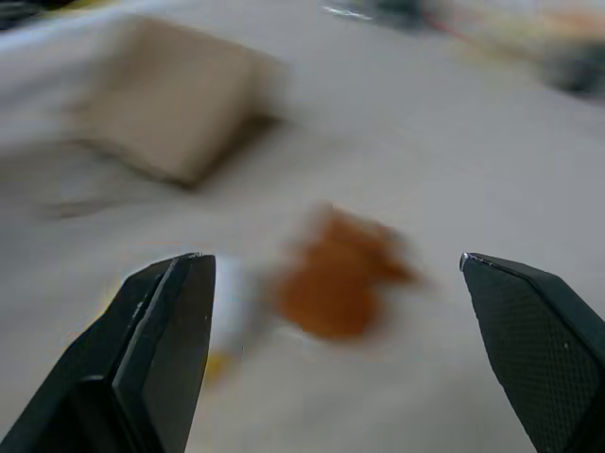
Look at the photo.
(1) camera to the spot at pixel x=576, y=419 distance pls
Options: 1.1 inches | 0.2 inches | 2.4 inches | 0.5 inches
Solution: 2.4 inches
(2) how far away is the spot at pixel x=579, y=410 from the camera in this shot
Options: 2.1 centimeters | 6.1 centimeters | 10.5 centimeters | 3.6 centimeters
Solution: 6.1 centimeters
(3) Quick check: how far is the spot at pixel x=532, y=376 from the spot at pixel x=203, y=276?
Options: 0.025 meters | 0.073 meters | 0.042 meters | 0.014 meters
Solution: 0.073 meters
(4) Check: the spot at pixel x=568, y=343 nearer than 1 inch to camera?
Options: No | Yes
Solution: No
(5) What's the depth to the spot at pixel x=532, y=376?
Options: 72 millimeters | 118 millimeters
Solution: 72 millimeters
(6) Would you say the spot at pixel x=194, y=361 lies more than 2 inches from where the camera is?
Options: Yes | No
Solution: Yes
